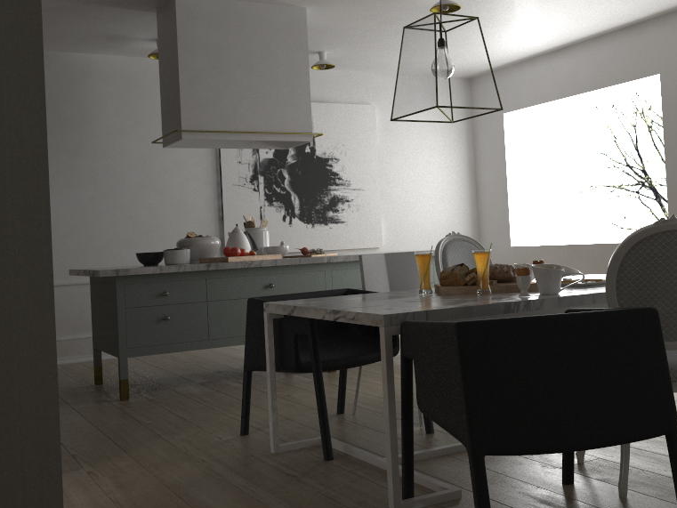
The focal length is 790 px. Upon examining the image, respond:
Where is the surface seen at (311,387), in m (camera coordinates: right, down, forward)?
(-0.15, 0.75, 4.45)

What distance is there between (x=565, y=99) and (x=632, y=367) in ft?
17.2

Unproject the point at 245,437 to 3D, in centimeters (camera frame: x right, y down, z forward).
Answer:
(-39, 77, 335)

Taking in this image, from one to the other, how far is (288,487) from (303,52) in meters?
3.30

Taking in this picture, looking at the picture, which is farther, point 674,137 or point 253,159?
point 253,159

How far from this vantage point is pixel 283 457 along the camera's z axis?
3.00m

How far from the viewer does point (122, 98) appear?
6.16m

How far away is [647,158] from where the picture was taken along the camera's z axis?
660 cm

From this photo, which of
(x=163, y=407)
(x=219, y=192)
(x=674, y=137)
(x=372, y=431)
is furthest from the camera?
(x=219, y=192)

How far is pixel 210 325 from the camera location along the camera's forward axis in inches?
179

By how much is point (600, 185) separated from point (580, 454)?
4.71m

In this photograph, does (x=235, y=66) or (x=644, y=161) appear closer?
(x=235, y=66)

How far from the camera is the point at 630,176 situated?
6.76 m

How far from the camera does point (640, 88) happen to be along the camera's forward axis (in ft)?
21.7

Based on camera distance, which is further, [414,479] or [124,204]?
[124,204]

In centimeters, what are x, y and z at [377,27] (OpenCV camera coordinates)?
(29, -167, 576)

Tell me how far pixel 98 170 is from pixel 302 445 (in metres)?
3.68

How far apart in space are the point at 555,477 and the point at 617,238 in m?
4.70

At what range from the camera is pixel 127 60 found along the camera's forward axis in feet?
20.3

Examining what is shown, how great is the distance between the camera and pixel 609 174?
6.94 metres

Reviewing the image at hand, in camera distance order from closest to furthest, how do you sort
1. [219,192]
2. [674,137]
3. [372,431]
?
[372,431], [674,137], [219,192]

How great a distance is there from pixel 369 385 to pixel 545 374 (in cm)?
251

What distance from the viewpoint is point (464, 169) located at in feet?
25.6
